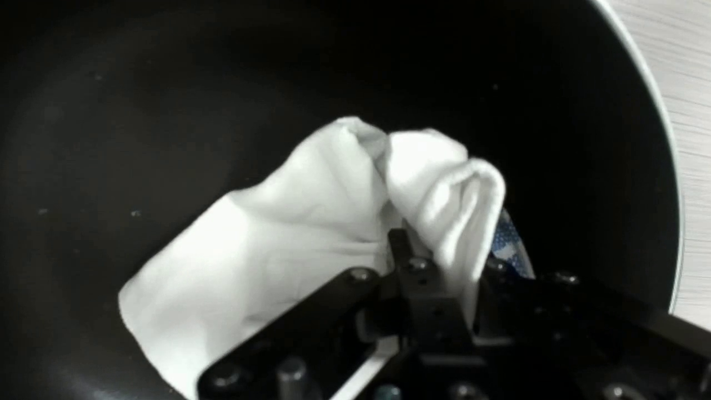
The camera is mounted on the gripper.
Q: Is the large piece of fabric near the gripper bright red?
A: No, the large piece of fabric is white.
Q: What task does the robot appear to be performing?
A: The gripper appears to be handling a piece of cloth in a dark, round container.
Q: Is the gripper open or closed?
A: The gripper appears to be closed, with fabric at its jaws.
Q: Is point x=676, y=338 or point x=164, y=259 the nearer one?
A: point x=676, y=338
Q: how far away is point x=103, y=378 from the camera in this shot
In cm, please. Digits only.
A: 21.0
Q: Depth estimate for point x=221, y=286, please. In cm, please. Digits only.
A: 17.9
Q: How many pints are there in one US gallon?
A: Eight pints.
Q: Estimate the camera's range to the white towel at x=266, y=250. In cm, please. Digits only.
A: 17.9
